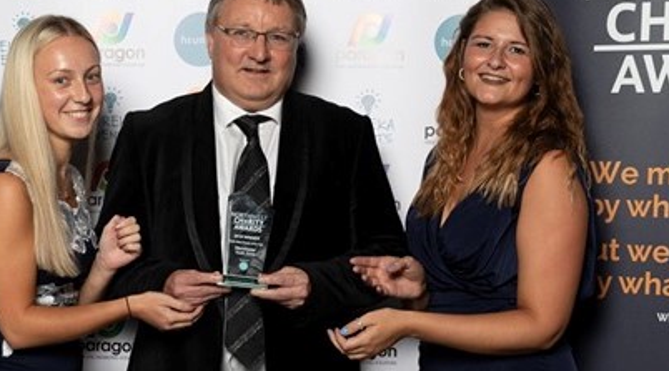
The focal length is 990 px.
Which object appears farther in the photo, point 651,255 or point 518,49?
point 651,255

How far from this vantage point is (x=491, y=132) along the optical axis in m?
2.36

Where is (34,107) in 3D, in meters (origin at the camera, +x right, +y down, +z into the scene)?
(-0.70, -0.18, 2.25)

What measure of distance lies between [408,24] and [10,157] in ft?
3.83

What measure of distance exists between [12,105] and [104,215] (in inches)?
13.7

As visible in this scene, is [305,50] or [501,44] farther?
[305,50]

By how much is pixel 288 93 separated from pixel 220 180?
28cm

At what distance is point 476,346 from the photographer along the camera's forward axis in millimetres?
2245

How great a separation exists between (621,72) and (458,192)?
28.2 inches

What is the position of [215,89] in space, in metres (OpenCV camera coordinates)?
(-0.30, -0.24, 2.43)

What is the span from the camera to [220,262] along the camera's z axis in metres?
2.36

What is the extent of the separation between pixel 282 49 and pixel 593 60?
0.92m

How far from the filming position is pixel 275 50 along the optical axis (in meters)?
2.35

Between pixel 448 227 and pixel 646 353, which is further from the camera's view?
pixel 646 353

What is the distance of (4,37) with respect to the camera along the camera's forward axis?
269 centimetres

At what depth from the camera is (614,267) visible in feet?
9.12

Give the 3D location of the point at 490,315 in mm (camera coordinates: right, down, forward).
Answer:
(347, 293, 2264)

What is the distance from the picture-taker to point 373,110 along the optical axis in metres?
2.81

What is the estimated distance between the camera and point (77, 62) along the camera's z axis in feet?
7.52

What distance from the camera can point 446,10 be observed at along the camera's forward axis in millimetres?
2806

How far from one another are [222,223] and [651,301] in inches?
47.0
